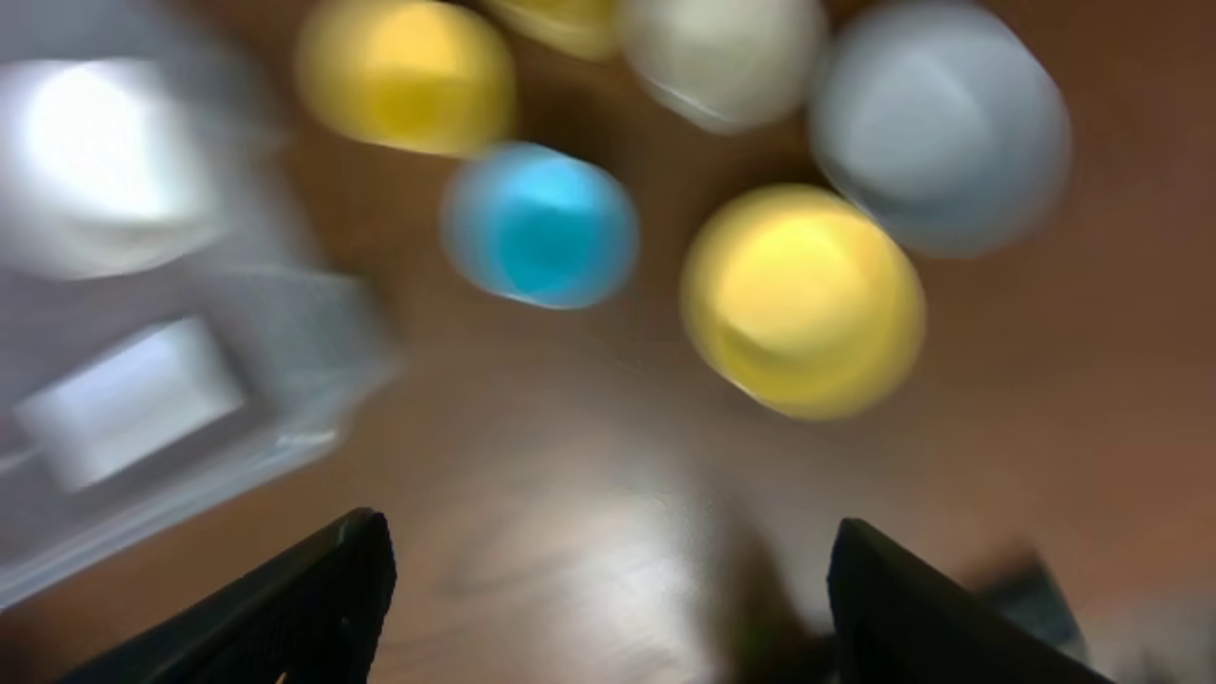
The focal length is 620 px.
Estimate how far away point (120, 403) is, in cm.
41.2
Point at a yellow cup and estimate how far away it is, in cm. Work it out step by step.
Position in the image: (804, 303)
Opposite edges: (705, 230), (904, 376)
Span in pixels = √((904 - 705)² + (376 - 230)²) = 247 px
True span ≈ 15.8 cm
Distance = focal length × true span / span in pixels = 620 × 15.8 / 247 = 39.7 cm
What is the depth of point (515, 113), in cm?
37.7
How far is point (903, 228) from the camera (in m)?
0.379
